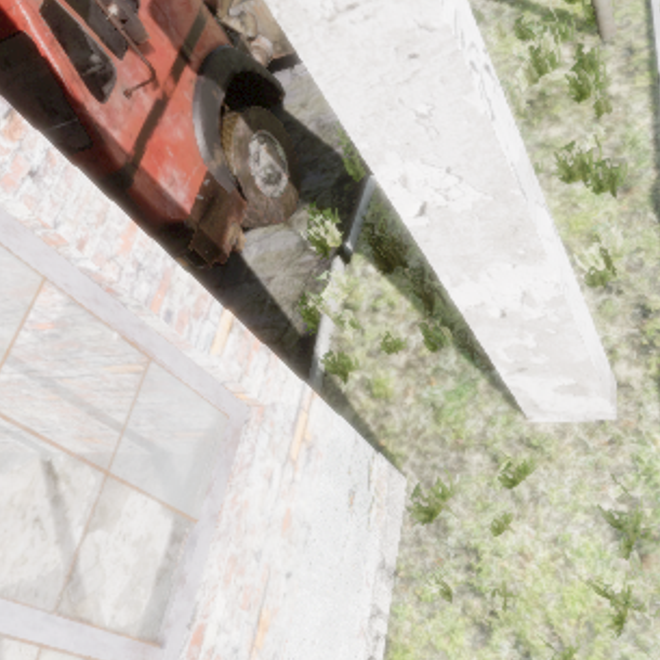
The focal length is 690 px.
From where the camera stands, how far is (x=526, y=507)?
482 centimetres

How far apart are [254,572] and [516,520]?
2.03 metres

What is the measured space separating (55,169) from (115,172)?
279 cm

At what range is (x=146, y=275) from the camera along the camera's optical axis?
3.12m

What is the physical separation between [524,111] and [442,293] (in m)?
2.17

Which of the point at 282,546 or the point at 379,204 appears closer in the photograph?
the point at 282,546

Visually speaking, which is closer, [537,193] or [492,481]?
[537,193]

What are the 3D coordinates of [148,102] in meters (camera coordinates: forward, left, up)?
(5.69, 1.52, 1.91)

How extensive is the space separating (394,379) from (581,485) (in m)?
1.75

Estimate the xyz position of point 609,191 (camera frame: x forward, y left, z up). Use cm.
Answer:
(585, -238, 120)

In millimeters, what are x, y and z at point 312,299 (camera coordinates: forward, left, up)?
(6681, 170, 310)

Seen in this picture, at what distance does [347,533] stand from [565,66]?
204 inches

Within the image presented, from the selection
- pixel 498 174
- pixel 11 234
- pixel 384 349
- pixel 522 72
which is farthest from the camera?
pixel 522 72

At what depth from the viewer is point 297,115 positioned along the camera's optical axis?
8.76m

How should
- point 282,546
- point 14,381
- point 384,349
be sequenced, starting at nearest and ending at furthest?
point 282,546, point 14,381, point 384,349

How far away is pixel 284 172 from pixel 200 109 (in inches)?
63.5

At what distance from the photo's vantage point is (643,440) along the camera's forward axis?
4678 mm

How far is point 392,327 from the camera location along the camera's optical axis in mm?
6198

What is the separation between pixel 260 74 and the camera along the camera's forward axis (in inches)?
279

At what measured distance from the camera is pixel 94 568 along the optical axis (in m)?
4.77

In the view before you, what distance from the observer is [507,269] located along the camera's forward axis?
359cm

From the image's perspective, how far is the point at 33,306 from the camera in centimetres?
333

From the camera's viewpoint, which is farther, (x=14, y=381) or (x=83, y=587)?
(x=83, y=587)
